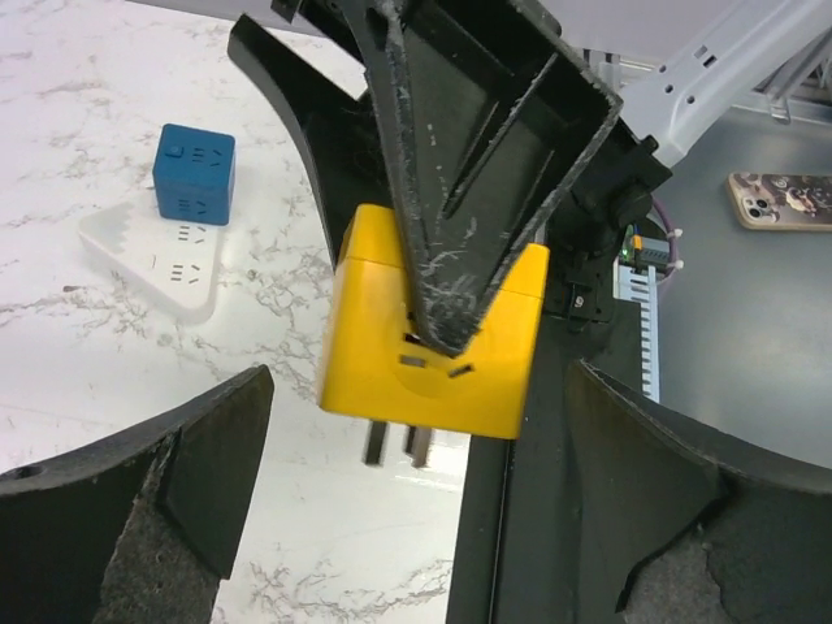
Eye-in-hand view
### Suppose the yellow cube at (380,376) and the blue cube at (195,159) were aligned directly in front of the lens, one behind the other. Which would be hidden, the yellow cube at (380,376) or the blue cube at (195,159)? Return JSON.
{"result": "the blue cube"}

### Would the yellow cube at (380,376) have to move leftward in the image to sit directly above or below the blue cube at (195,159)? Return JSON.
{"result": "yes"}

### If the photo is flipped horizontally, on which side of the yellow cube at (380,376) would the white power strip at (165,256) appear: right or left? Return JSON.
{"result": "right"}

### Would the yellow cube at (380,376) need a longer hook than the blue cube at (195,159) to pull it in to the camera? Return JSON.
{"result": "no"}

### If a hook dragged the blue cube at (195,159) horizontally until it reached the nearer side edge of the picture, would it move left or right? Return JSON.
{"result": "left"}

